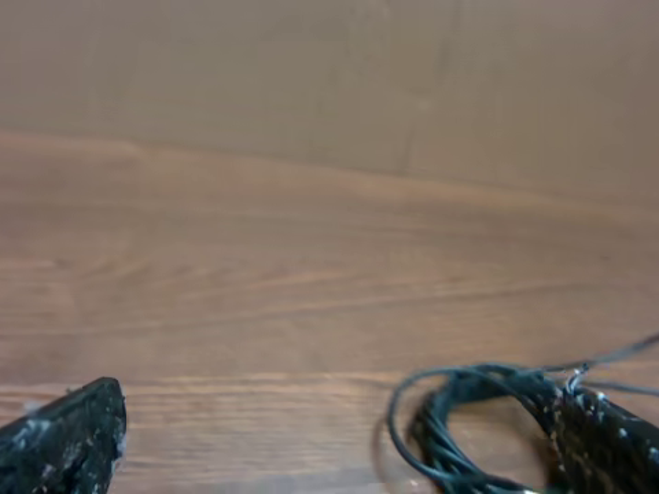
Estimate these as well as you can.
Input: Could you tell me how far apart pixel (28,24) and pixel (253,463) really are (centimetres)?
Output: I get 50.7 cm.
Input: 40 cm — is pixel (190,48) closer than that to the camera?
Output: no
Input: please estimate depth for pixel (479,249)
Report lengths in centimetres.
Output: The depth is 52.3 cm.
Input: What distance separates pixel (346,430) from the camera (centimetres)?
Output: I'd say 28.2 cm.
Input: Could you check which is nearer to the camera, pixel (212,169) or pixel (253,463)?
Output: The closer one is pixel (253,463).
Input: does pixel (341,232) exceed 80 cm in distance from the camera
Output: no
Input: Tell me the distance from the camera to pixel (28,24). Report lengths in centimetres.
Output: Approximately 48.2 cm.
